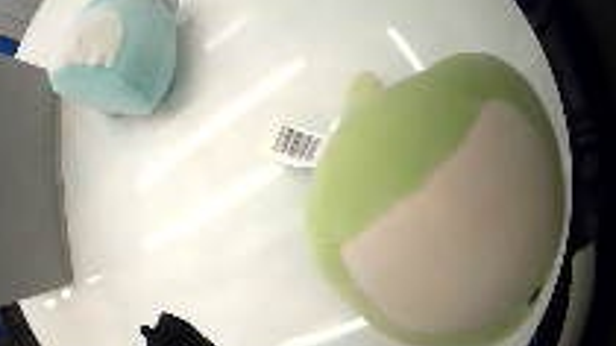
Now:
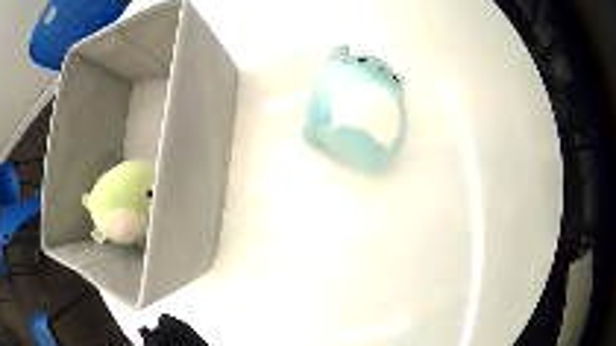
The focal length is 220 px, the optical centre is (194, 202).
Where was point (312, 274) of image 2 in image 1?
[145, 264]
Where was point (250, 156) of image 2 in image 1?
[74, 150]
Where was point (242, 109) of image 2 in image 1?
[66, 109]
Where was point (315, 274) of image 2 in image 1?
[148, 264]
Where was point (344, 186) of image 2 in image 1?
[147, 141]
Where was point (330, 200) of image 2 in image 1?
[137, 166]
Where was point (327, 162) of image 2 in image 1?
[126, 124]
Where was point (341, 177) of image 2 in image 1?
[142, 132]
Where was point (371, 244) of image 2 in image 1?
[198, 205]
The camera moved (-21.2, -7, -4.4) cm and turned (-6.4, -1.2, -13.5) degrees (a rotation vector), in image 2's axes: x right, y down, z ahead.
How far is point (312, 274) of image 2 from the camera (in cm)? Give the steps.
Same point in image 1: (145, 264)
Lens distortion: too large to triangulate
Estimated depth ≈ 26.5 cm
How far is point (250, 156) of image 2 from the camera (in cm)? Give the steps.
Same point in image 1: (74, 150)
Lens distortion: too large to triangulate
Estimated depth ≈ 30.6 cm
